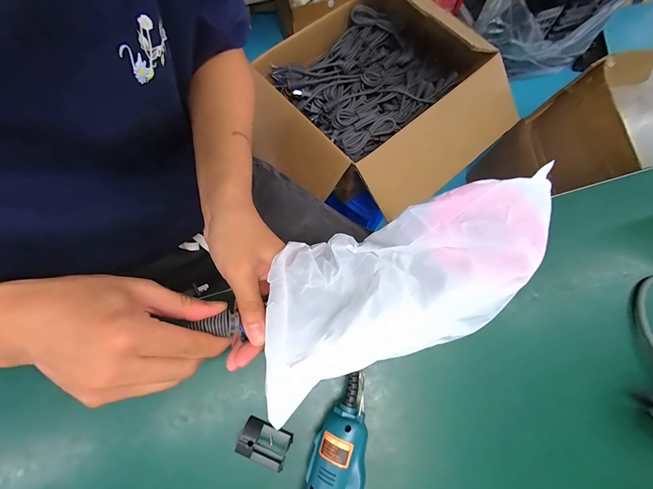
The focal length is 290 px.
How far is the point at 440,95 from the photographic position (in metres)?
0.794

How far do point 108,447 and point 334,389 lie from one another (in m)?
0.216

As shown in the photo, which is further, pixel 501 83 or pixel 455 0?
pixel 455 0

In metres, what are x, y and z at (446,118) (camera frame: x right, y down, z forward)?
(0.402, -0.423, 0.980)

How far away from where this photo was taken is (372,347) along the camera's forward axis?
7.37 inches

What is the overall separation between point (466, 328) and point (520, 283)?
0.157ft

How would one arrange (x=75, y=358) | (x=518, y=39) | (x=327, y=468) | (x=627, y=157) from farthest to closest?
(x=518, y=39) > (x=627, y=157) > (x=327, y=468) > (x=75, y=358)

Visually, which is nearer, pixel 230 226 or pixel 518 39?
pixel 230 226

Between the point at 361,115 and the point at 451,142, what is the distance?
0.434m

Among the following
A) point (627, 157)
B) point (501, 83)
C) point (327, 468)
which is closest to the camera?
point (327, 468)

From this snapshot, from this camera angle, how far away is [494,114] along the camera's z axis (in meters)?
0.836

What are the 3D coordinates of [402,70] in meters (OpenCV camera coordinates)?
(0.208, -0.476, 0.801)

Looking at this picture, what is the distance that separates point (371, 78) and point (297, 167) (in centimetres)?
32.8

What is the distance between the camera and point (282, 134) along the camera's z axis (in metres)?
0.679

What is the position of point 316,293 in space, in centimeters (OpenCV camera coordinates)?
(-0.7, 3.7, 22.1)

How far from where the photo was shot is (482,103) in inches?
33.63

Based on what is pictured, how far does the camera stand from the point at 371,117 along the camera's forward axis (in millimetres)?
742

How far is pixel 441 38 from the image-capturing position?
0.779 metres

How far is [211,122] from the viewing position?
0.307 m

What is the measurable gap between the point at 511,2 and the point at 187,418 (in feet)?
4.876

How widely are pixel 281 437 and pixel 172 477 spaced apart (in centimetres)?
10.7

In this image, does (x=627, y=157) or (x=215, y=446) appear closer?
(x=215, y=446)

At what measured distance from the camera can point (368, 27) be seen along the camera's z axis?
781mm
